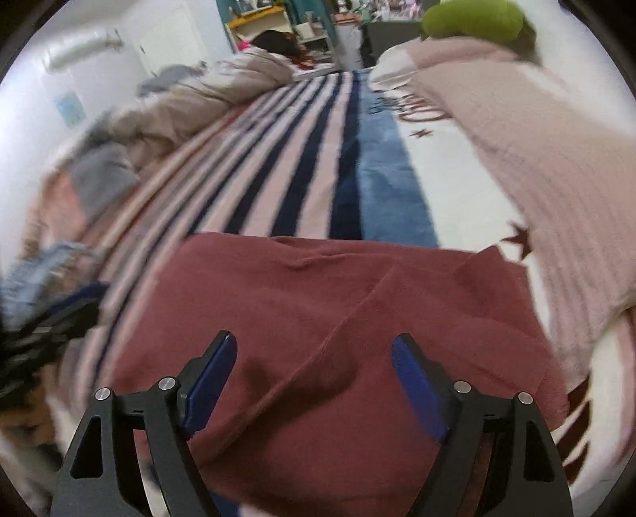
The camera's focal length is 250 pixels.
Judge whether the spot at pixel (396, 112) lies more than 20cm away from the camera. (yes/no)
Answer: Yes.
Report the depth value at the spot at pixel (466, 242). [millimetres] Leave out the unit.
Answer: 176
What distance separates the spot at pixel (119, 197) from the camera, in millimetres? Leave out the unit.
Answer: 514
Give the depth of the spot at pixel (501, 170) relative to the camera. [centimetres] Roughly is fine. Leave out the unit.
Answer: 19
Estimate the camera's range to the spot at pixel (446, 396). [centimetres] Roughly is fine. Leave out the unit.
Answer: 6
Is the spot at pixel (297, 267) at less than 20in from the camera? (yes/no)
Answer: Yes.
